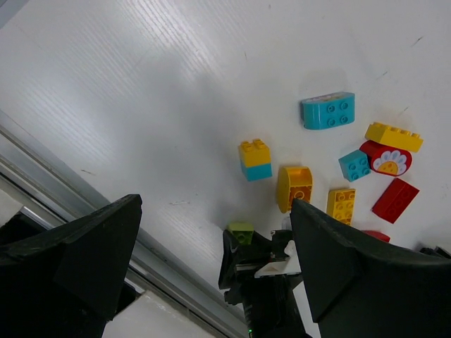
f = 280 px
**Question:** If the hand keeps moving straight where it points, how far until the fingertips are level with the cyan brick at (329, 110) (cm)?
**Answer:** 17.6cm

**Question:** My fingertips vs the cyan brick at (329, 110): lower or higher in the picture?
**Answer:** lower

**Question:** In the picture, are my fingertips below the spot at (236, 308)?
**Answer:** no

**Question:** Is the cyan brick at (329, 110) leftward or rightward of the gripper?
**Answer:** right

